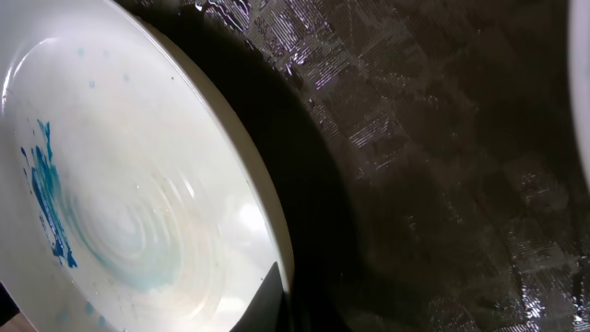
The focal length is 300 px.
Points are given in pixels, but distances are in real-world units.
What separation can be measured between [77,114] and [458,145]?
5.11 inches

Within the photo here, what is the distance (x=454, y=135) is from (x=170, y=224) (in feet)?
0.314

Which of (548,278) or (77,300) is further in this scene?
(77,300)

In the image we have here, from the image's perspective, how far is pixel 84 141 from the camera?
0.385ft

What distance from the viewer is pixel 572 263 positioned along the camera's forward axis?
6.5 cm

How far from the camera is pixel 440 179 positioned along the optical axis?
7.2 cm

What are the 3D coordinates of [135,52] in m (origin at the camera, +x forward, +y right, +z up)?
(0.092, -0.048, 0.035)

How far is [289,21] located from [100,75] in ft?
0.230

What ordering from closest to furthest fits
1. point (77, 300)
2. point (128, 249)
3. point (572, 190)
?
point (572, 190)
point (128, 249)
point (77, 300)

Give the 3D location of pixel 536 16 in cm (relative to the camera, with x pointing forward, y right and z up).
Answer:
(5.6, 4.6, 2.8)

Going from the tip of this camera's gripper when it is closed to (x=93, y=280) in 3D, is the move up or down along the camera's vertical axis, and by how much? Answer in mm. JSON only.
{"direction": "down", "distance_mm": 22}

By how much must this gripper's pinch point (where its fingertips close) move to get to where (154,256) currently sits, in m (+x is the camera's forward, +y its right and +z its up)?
(0.025, -0.055, -0.002)

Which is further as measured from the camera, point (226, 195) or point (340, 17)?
point (226, 195)

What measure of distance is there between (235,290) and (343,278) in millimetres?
39

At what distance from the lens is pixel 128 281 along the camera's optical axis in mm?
135

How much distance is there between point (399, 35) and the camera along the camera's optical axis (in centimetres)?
6.7

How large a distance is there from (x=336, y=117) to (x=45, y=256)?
170mm

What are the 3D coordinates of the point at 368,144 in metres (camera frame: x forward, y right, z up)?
(0.077, 0.020, 0.005)

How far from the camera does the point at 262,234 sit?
0.093 meters

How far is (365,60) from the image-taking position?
0.071 metres

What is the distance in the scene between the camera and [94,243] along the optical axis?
0.447ft

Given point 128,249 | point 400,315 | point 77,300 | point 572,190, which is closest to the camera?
point 572,190

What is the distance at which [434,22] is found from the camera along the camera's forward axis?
0.206 feet

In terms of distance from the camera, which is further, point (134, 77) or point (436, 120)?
point (134, 77)

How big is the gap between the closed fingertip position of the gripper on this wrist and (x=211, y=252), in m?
0.030

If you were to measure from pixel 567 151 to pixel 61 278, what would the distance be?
0.208 meters

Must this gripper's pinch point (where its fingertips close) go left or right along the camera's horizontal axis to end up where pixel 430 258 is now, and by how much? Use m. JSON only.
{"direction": "right", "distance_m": 0.037}
